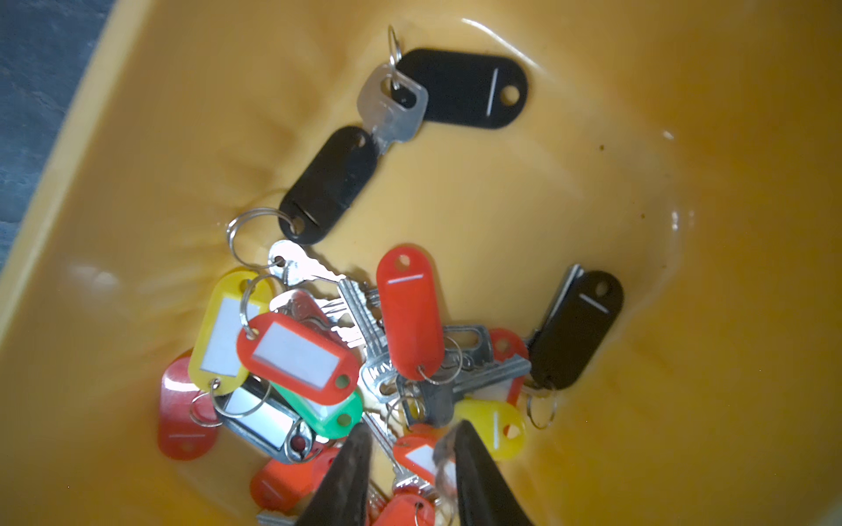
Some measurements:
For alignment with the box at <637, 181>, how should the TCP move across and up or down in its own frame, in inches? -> You'd move 3.2 inches right and 2.5 inches up.
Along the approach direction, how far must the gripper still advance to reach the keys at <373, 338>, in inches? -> Approximately 1.3 inches.
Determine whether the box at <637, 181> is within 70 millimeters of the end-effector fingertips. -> nope
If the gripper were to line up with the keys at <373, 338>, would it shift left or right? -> Looks like left.
